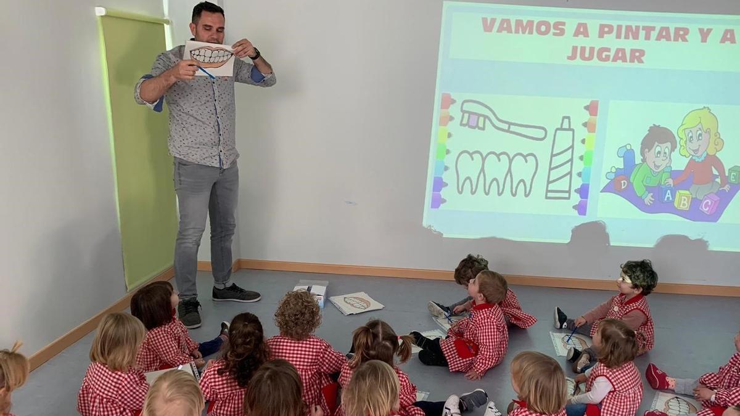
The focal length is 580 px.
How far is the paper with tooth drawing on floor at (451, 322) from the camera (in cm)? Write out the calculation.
Endpoints: (431, 317), (467, 317)
Real size ≈ 20.9 cm
Size in pixels = 467 - 431 = 36 px
Distance from the camera = focal length · real size / size in pixels = 580 · 20.9 / 36 = 336.7 cm
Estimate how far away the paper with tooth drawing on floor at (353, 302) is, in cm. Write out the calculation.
Endpoints: (329, 298), (384, 307)
Real size ≈ 34.9 cm
Size in pixels = √((384 - 329)² + (307 - 298)²) = 56 px
Distance from the camera = focal length · real size / size in pixels = 580 · 34.9 / 56 = 361.5 cm
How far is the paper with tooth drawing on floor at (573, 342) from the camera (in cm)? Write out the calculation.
Endpoints: (551, 340), (591, 343)
Real size ≈ 22.3 cm
Size in pixels = √((591 - 551)² + (343 - 340)²) = 40 px
Distance from the camera = focal length · real size / size in pixels = 580 · 22.3 / 40 = 323.4 cm
